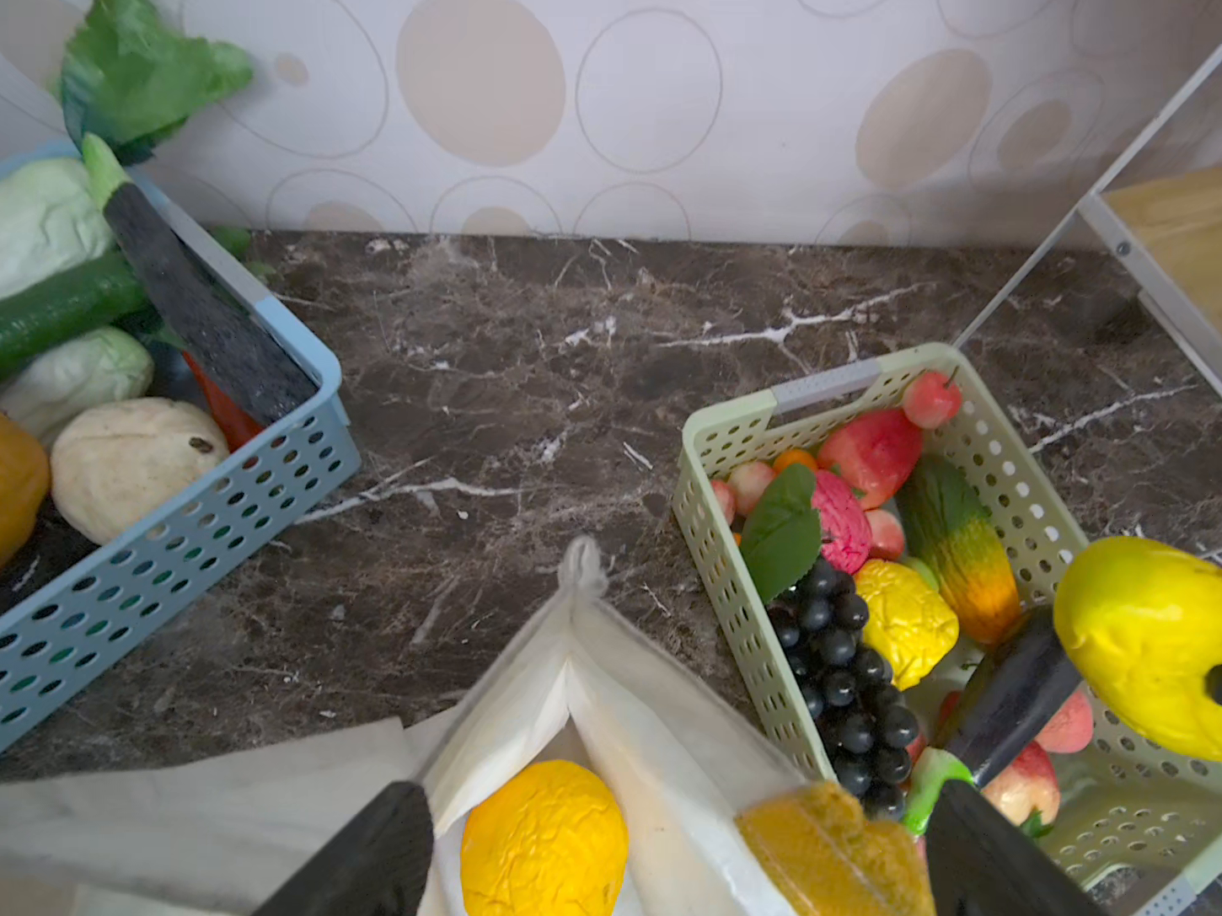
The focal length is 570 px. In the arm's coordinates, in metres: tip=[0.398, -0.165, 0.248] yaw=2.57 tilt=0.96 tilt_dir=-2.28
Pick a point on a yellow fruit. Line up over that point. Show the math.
Yellow fruit: at (544, 834)
Where the gripper would land: (593, 815)
Gap right in the image ≈ -0.020 m
Gap up in the image ≈ -0.006 m
Image right, in the arm's axes = (cos(yaw), sin(yaw)) = (cos(2.57), sin(2.57)) = (-0.841, 0.541)
Image up, in the arm's axes = (-sin(yaw), cos(yaw)) = (-0.541, -0.841)
Move = gap right × image right + gap up × image up = -0.020 × (-0.841, 0.541) + (-0.006) × (-0.541, -0.841) = (0.020, -0.006) m
New position = tip + move = (0.398, -0.165) + (0.020, -0.006) = (0.418, -0.171) m
Length of the move = √(0.020² + (-0.006)²) = 0.021 m
Lined up already (within 0.02 m)? 0.021 ≥ 0.02, so no
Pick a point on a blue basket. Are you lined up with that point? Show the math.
Blue basket: at (196, 543)
Where the gripper would land: (593, 815)
Gap right in the image ≈ -0.196 m
Gap up in the image ≈ 0.112 m
Image right, in the arm's axes = (cos(yaw), sin(yaw)) = (cos(2.57), sin(2.57)) = (-0.841, 0.541)
Image up, in the arm's axes = (-sin(yaw), cos(yaw)) = (-0.541, -0.841)
Move = gap right × image right + gap up × image up = -0.196 × (-0.841, 0.541) + 0.112 × (-0.541, -0.841) = (0.104, -0.200) m
New position = tip + move = (0.398, -0.165) + (0.104, -0.200) = (0.502, -0.365) m
Length of the move = √(0.104² + (-0.200)²) = 0.225 m
Lined up (within 0.02 m)? 0.225 ≥ 0.02, so no
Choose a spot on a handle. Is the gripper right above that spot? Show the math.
Handle: at (820, 388)
Where the gripper would land: (593, 815)
Gap right in the image ≈ 0.121 m
Gap up in the image ≈ 0.210 m
Image right, in the arm's axes = (cos(yaw), sin(yaw)) = (cos(2.57), sin(2.57)) = (-0.841, 0.541)
Image up, in the arm's axes = (-sin(yaw), cos(yaw)) = (-0.541, -0.841)
Move = gap right × image right + gap up × image up = 0.121 × (-0.841, 0.541) + 0.210 × (-0.541, -0.841) = (-0.215, -0.111) m
New position = tip + move = (0.398, -0.165) + (-0.215, -0.111) = (0.183, -0.276) m
Length of the move = √((-0.215)² + (-0.111)²) = 0.242 m
Lined up (within 0.02 m)? 0.242 ≥ 0.02, so no
